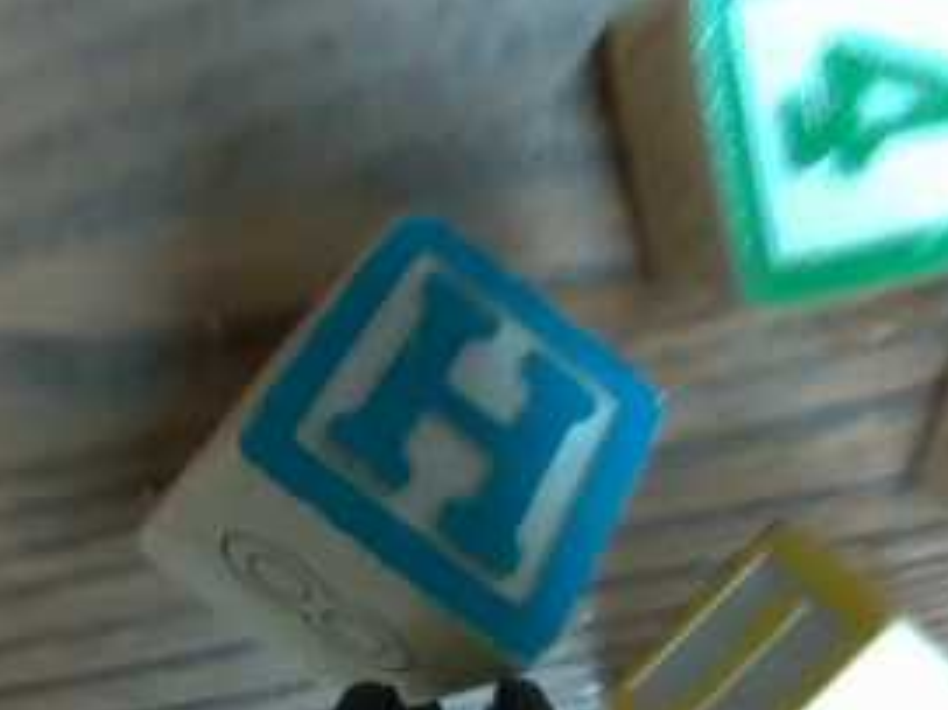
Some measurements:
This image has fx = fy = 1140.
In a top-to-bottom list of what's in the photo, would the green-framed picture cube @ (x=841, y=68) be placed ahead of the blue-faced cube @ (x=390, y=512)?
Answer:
yes
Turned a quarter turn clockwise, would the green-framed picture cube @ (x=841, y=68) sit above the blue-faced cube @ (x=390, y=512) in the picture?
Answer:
no
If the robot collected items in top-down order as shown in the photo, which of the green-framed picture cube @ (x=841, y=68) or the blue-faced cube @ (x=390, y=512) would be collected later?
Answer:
the blue-faced cube
